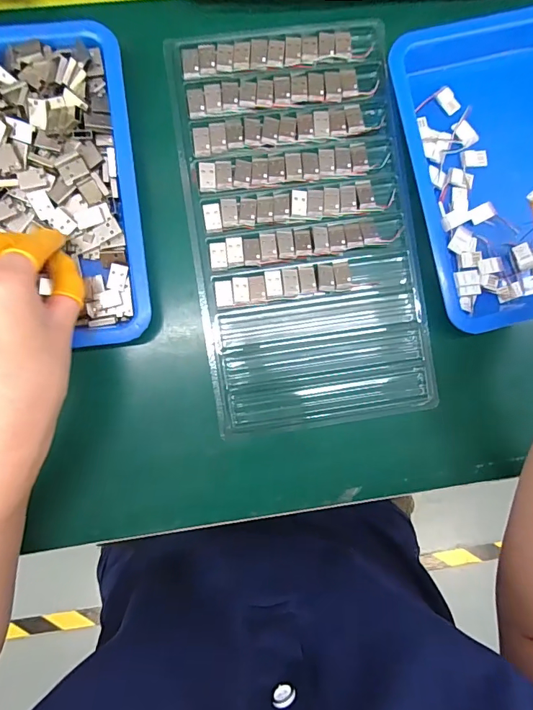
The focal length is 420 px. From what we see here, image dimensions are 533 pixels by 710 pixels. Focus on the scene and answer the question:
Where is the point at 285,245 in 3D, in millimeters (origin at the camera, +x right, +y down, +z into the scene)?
(14, -80, 310)

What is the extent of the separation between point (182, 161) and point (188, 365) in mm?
150

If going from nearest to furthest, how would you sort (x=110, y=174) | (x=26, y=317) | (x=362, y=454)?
(x=26, y=317), (x=110, y=174), (x=362, y=454)

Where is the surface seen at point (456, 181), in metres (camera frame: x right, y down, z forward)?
(0.142, -0.130, 0.318)

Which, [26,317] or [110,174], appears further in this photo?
[110,174]

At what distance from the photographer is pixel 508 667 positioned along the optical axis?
22.3cm

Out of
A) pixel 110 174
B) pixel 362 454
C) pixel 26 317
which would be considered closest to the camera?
pixel 26 317

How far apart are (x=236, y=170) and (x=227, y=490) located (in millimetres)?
236

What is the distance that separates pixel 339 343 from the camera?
0.325m

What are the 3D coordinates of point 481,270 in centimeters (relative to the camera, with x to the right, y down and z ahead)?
(16.2, -6.4, 32.0)

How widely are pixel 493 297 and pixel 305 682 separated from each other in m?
0.280

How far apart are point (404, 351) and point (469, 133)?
0.170 metres

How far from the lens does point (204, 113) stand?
0.309m

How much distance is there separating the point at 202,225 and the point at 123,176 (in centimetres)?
6.1

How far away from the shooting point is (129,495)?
0.322m

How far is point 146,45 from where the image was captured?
31.5cm

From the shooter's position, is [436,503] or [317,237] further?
[436,503]

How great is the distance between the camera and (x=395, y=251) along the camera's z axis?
318mm

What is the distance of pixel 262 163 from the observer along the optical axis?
0.310 metres

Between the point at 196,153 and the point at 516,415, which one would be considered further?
the point at 516,415

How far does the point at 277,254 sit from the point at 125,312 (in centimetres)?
11.8

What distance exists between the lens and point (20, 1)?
11.71 inches

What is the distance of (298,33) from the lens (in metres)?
0.314
